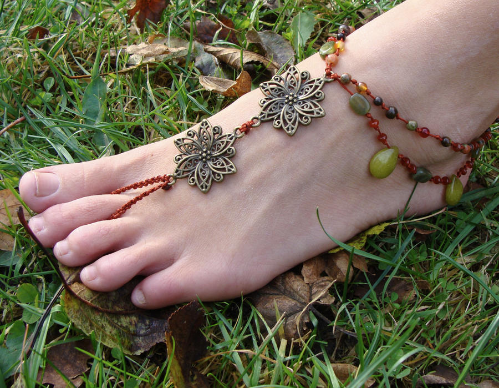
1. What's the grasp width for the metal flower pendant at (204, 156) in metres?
0.032
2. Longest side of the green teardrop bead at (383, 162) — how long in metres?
0.018
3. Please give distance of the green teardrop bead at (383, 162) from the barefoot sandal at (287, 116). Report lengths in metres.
0.052
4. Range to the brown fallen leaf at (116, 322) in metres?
0.288
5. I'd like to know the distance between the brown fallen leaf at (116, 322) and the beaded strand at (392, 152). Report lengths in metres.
0.153
